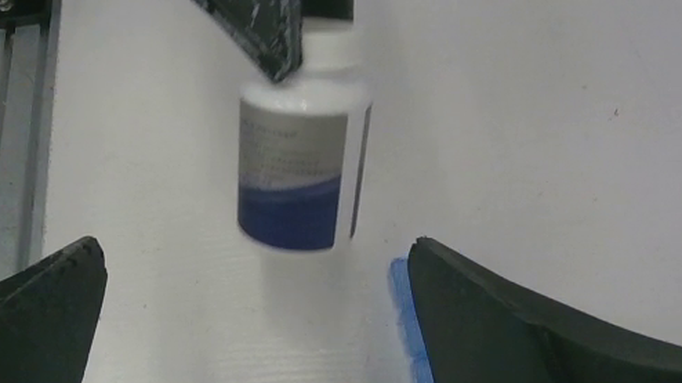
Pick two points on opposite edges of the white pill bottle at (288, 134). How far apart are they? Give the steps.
Actual size ≈ 4.8 cm
Endpoints: (241, 133), (368, 136)
Size in pixels = √((368 − 241)² + (136 − 133)²) = 127 px
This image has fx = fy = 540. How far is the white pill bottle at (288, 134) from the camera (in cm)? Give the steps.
Distance from the camera = focal length × actual size ÷ size in pixels = 540 × 4.8 ÷ 127 = 20.4 cm
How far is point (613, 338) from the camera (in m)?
0.077
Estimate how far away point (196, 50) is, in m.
0.425
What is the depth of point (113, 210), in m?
0.370
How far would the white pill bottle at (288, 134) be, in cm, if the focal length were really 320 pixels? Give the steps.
Distance from the camera = focal length × actual size ÷ size in pixels = 320 × 4.8 ÷ 127 = 12.1 cm
